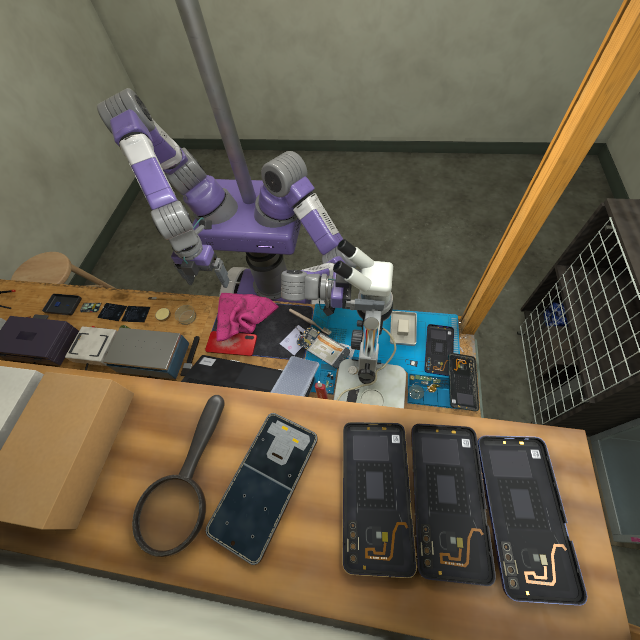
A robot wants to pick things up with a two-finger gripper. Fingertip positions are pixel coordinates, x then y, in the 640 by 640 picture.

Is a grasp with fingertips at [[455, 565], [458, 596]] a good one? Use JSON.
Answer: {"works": true}

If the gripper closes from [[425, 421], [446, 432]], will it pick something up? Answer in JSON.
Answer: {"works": false, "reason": "slips"}

